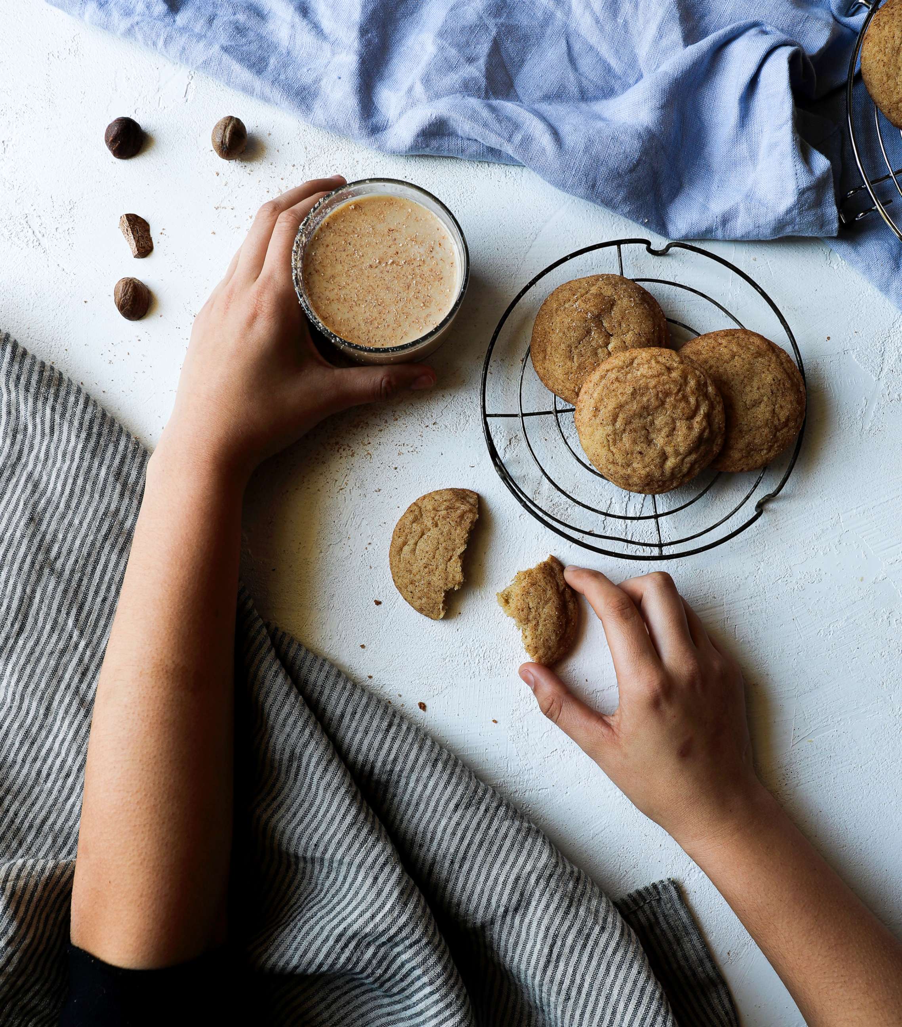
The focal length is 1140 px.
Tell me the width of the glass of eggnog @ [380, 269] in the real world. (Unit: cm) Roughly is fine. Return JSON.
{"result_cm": 9}
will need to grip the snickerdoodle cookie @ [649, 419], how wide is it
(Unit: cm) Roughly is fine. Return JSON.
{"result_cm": 7}
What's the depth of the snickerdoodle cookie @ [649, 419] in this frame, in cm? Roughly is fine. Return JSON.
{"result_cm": 54}
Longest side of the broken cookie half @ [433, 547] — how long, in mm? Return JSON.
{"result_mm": 63}
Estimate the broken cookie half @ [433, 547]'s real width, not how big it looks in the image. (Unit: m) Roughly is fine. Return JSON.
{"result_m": 0.04}
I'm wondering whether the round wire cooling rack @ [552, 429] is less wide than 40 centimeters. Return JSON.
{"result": true}
